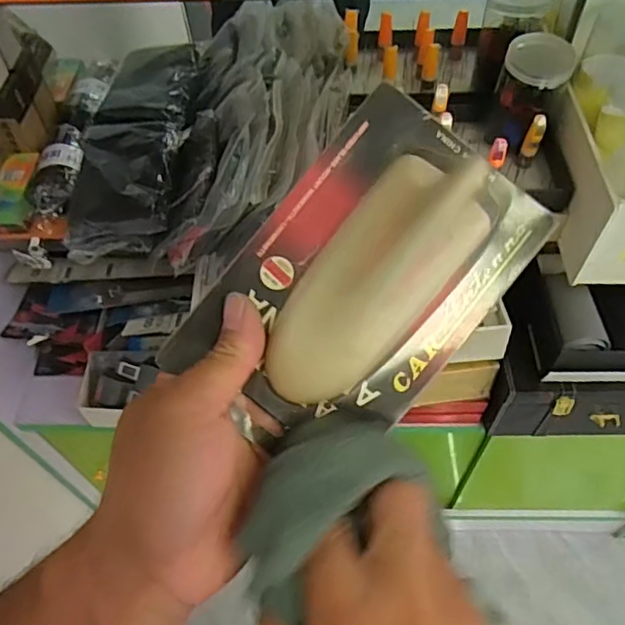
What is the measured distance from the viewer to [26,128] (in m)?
0.731

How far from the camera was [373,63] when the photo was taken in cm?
80.9

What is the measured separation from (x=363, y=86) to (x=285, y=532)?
68.8 cm

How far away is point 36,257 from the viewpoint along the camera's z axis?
69.2 centimetres

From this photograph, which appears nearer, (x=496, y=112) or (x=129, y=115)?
(x=496, y=112)

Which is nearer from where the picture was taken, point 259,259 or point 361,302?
point 361,302

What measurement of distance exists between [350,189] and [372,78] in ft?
1.918

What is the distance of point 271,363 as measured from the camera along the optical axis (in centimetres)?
27.1

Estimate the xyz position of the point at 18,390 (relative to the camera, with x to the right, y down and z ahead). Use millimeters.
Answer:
(-467, 124, 903)

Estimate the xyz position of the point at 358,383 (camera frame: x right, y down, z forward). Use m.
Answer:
(0.023, 0.035, 0.276)

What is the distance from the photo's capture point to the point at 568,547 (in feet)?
4.440

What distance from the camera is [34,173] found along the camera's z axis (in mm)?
716

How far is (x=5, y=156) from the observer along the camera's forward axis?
0.750 meters

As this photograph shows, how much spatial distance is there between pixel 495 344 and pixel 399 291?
527 millimetres

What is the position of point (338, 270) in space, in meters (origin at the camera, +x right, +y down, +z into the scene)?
(0.012, -0.019, 0.253)

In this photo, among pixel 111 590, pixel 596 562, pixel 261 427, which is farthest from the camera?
pixel 596 562

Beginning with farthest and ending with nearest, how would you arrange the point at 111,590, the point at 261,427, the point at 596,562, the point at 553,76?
the point at 596,562, the point at 553,76, the point at 261,427, the point at 111,590

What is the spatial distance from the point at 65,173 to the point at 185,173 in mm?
148

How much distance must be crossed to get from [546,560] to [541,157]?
1081 millimetres

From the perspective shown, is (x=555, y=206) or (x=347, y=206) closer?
(x=347, y=206)

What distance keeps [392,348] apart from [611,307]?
0.604 metres

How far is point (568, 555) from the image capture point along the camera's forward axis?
134.9 centimetres

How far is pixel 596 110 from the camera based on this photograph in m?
0.633
